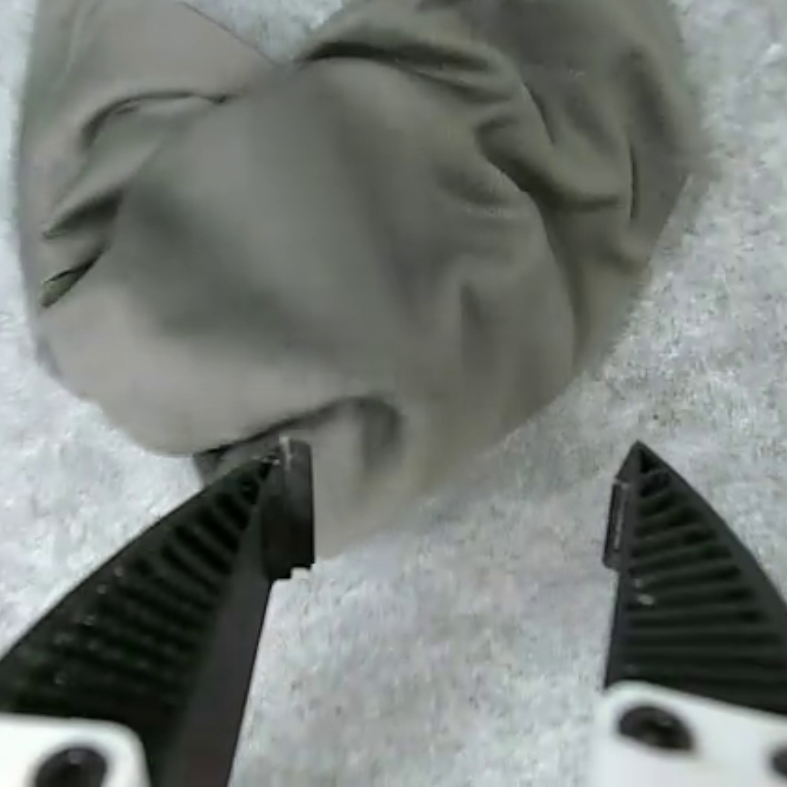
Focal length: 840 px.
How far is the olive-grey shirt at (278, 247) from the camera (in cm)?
25.7
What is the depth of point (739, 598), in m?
0.092
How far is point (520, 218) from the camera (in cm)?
24.7
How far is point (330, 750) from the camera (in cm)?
28.6
